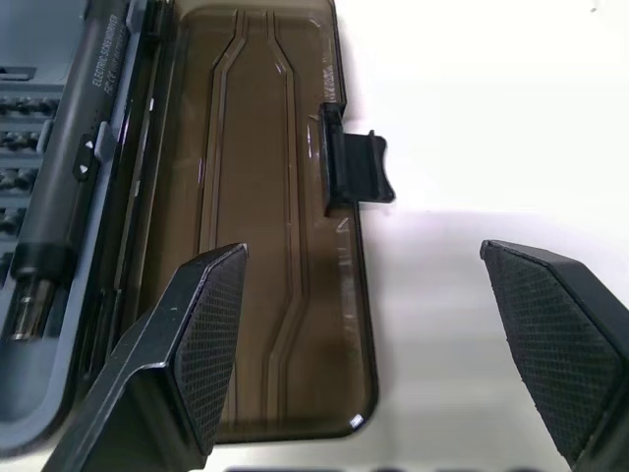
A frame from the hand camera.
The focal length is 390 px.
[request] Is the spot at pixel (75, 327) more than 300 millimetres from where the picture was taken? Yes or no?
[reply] no
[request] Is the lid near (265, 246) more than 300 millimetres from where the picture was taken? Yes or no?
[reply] no
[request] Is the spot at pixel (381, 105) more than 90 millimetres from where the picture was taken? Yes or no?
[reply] yes
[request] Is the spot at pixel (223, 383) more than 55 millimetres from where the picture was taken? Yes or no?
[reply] yes
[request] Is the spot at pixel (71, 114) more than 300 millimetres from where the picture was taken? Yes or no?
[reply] no
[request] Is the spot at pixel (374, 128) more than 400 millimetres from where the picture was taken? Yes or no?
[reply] no
